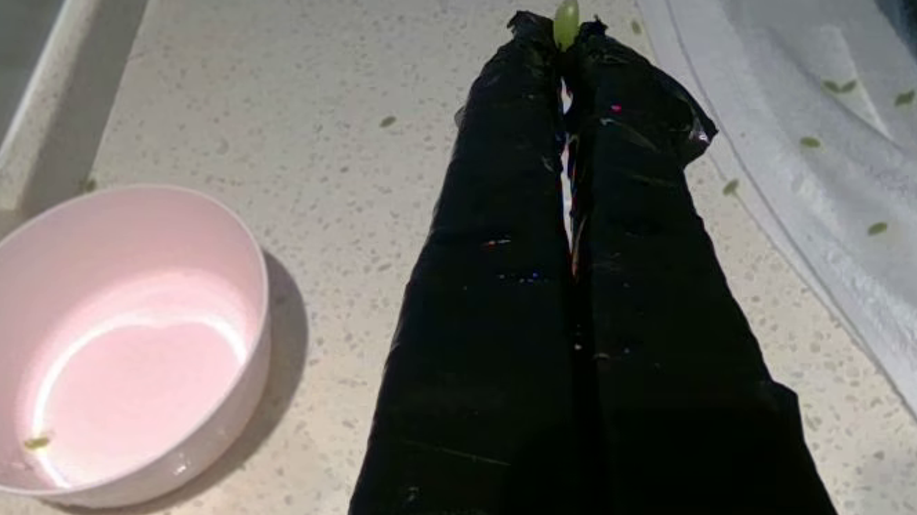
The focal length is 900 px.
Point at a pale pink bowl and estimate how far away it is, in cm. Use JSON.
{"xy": [101, 343], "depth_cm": 35.0}
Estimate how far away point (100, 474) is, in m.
0.32
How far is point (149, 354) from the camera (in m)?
0.34
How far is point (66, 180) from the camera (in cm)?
39.1
